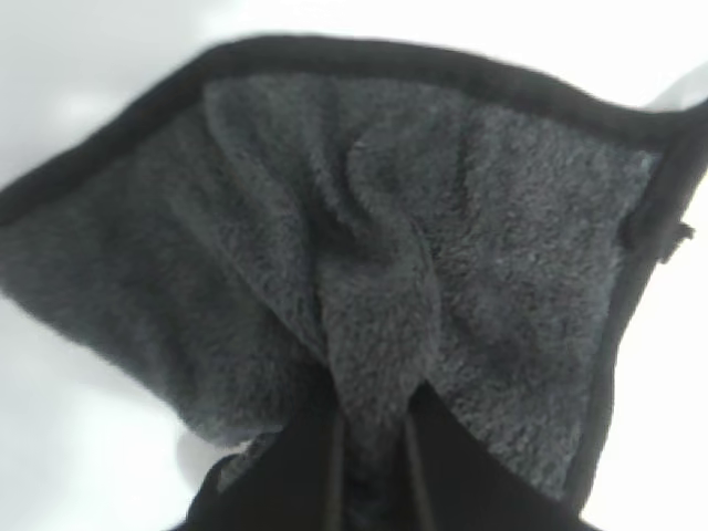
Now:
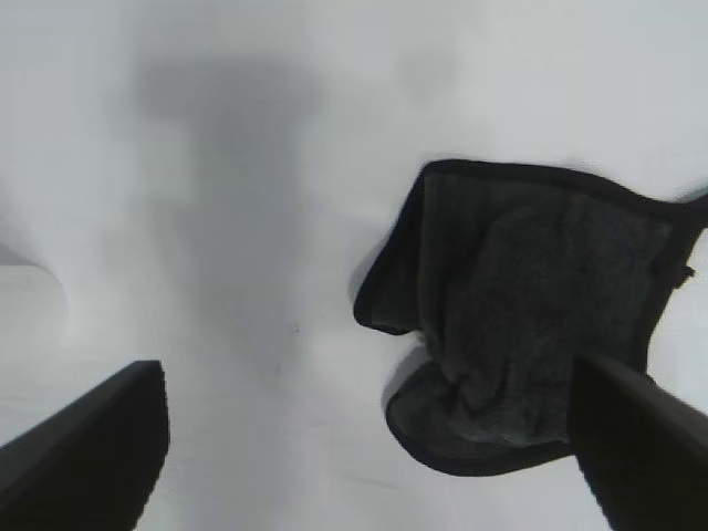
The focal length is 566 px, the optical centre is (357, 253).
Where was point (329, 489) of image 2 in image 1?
out of view
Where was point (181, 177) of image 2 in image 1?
out of view
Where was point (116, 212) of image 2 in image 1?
out of view
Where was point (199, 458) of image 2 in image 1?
out of view
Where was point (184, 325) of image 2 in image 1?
out of view
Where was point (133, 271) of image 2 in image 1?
out of view
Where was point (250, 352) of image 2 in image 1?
out of view
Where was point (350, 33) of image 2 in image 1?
out of view
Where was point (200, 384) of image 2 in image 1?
out of view
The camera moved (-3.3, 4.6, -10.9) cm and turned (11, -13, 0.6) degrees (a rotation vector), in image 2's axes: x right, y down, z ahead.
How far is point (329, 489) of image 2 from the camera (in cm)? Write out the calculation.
Same point in image 1: out of view, so can't triangulate
Depth: about 28.6 cm
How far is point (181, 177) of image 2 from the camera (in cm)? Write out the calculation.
Same point in image 1: out of view, so can't triangulate
Depth: about 29.6 cm
